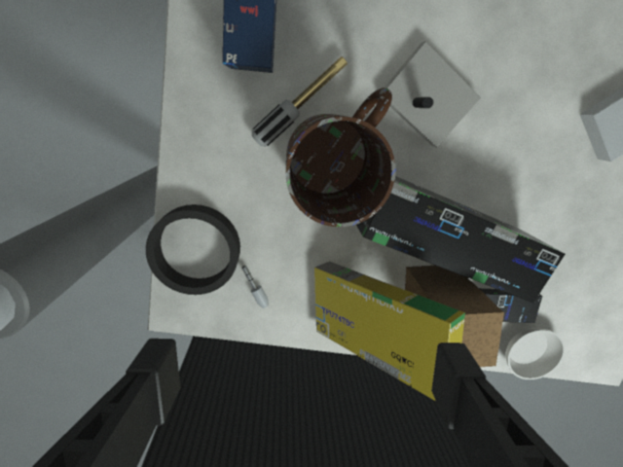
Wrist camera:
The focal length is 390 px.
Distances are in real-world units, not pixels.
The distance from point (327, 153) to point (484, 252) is 6.9 inches.
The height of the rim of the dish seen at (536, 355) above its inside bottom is 0.7 inches.
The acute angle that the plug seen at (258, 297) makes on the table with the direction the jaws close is 65 degrees.
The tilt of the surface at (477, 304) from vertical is 0 degrees.
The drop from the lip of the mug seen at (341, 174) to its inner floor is 4.1 inches.
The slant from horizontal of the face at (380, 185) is 90 degrees.
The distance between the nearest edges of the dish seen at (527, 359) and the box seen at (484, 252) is 3.3 inches.
